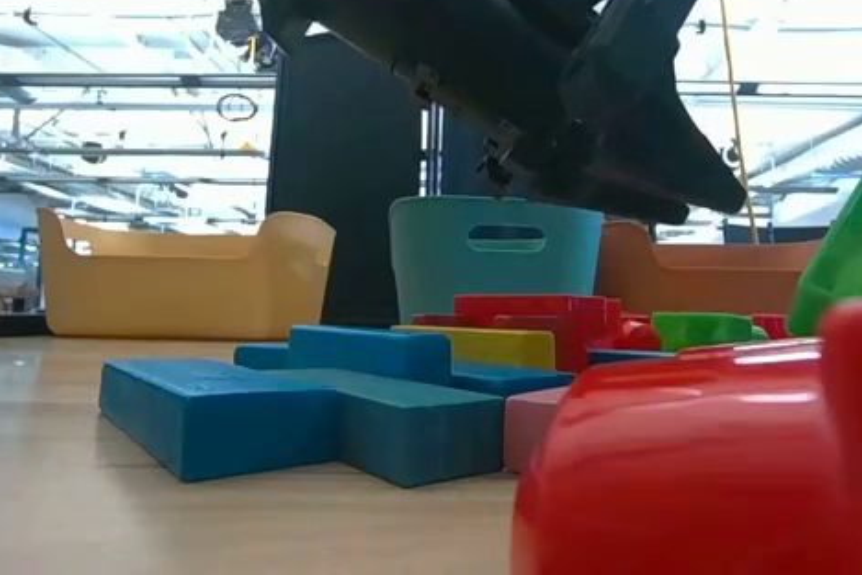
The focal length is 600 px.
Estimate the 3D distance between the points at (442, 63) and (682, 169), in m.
0.107
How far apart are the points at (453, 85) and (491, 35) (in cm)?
2.6
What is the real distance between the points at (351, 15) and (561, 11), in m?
0.087
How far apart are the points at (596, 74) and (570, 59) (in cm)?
1.1
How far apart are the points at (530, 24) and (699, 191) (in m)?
0.098
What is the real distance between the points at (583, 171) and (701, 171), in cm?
6.4
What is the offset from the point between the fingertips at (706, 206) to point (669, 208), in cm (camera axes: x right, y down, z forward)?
-1.0, 0.0, 1.8
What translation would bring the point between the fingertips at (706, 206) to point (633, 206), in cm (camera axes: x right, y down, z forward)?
-2.9, -0.1, 1.7
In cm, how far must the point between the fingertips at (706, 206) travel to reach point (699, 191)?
3.5
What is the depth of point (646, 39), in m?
0.180
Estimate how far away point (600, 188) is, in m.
0.297
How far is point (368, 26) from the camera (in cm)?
25.1
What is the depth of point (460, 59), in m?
0.246
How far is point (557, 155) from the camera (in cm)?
30.4
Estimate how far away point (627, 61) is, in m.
0.178
